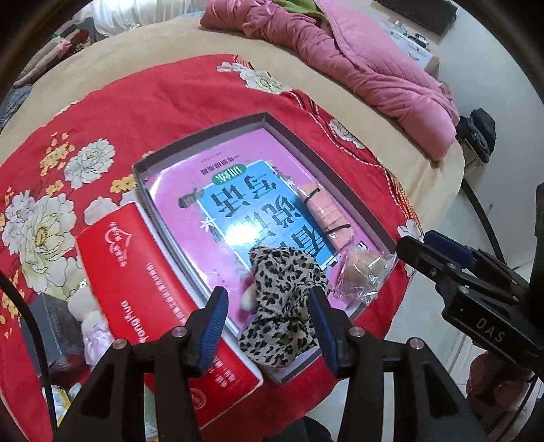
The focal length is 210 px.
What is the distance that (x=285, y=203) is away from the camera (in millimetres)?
267

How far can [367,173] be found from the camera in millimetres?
330

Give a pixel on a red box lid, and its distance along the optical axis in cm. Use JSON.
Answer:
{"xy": [142, 299], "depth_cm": 11.9}

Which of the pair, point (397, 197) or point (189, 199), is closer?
point (189, 199)

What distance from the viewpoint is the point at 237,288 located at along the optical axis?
8.50 inches

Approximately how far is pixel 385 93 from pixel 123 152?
634 mm

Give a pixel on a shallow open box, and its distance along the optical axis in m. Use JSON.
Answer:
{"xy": [203, 134], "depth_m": 0.262}

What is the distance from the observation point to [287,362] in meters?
0.135

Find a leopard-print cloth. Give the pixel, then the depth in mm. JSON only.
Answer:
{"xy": [285, 306], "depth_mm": 151}

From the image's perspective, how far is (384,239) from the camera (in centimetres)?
25.7

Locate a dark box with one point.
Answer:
[54,326]

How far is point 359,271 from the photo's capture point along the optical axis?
211 mm

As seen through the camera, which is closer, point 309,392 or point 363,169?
point 309,392

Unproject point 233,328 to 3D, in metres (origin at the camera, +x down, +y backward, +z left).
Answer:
(0.092, -0.194, 0.037)

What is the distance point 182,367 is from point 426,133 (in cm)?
65.6

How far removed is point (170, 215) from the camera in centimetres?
22.9

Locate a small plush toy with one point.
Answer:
[88, 316]

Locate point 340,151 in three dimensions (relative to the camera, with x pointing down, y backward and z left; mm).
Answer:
(-152, -334, -126)

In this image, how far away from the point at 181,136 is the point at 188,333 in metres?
0.306

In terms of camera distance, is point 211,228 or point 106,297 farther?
point 211,228

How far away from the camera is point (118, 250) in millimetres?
127

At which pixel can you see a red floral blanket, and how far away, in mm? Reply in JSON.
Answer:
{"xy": [142, 101], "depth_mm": 297}

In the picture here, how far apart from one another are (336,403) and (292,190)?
0.827 m
